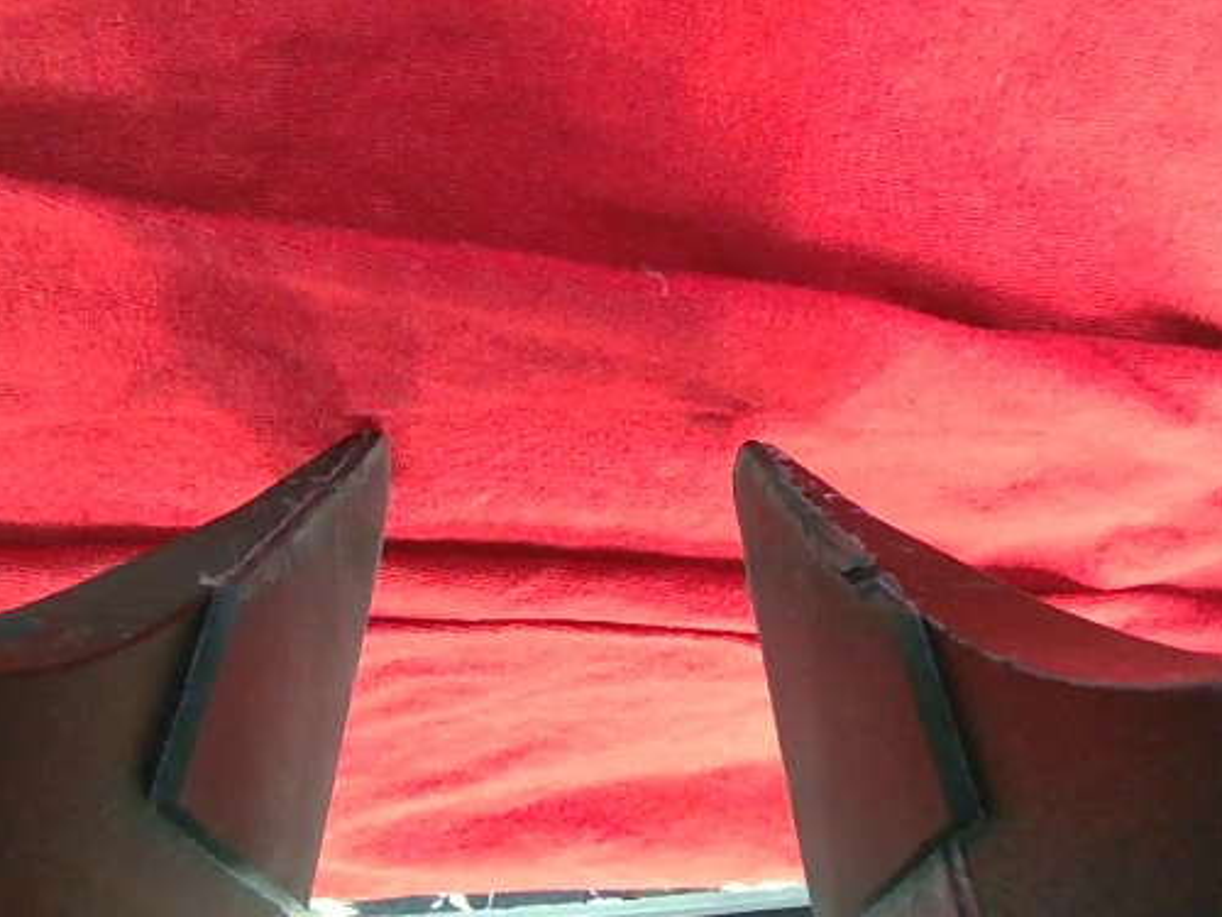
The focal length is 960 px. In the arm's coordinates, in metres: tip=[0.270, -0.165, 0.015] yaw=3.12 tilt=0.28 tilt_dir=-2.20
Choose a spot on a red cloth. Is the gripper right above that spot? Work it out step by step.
Red cloth: pixel (592, 116)
Going straight down, the gripper lands at: (554, 442)
Offset right in the picture ≈ 0.005 m
Offset up in the picture ≈ 0.056 m
Picture right, in the arm's axes = (cos(yaw), sin(yaw)) = (cos(3.12), sin(3.12)) = (-1.000, 0.022)
Picture up, in the arm's axes = (-sin(yaw), cos(yaw)) = (-0.022, -1.000)
Move = offset right · picture right + offset up · picture up = 0.005 · (-1.000, 0.022) + 0.056 · (-0.022, -1.000) = (-0.006, -0.056) m
Goal = tip + move = (0.270, -0.165) + (-0.006, -0.056) = (0.264, -0.221) m
Length of the move = √((-0.006)² + (-0.056)²) = 0.056 m
Lined up (within 0.02 m)? 0.056 ≥ 0.02, so no
